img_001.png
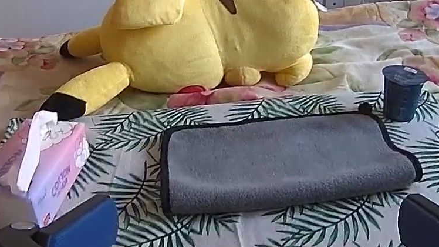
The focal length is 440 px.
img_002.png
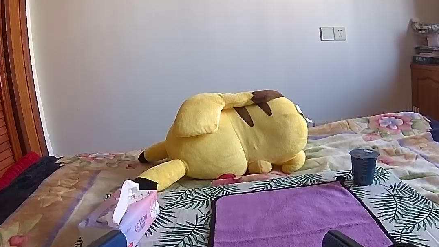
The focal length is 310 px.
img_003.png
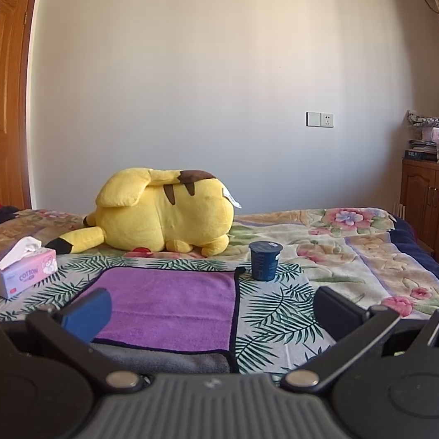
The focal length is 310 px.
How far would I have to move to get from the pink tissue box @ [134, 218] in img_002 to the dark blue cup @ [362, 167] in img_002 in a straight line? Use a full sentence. Taking depth into account, the pink tissue box @ [134, 218] in img_002 and the dark blue cup @ [362, 167] in img_002 are 46.4 centimetres apart.
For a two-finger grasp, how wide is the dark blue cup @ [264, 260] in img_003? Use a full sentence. A grasp on the dark blue cup @ [264, 260] in img_003 requires a jaw opening of about 5.3 centimetres.
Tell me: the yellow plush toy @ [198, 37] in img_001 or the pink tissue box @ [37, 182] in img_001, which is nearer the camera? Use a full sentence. Weighing the yellow plush toy @ [198, 37] in img_001 against the pink tissue box @ [37, 182] in img_001 for camera distance, the nearer is the pink tissue box.
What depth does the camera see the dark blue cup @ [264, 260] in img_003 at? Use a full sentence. The camera's distance to the dark blue cup @ [264, 260] in img_003 comes out to 58.0 centimetres.
